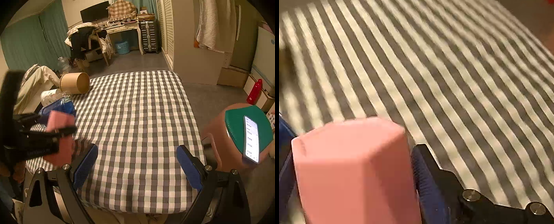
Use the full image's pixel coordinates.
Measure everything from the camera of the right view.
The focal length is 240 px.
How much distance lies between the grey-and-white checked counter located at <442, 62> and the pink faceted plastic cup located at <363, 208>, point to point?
7.7 in
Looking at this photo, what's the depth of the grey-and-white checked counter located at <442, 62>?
10.0 in
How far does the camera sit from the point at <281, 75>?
9.1 in
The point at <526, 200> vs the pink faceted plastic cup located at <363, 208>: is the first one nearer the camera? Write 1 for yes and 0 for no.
0
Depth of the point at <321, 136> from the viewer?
4.2 in
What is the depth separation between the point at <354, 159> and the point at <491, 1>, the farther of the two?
9.5 in
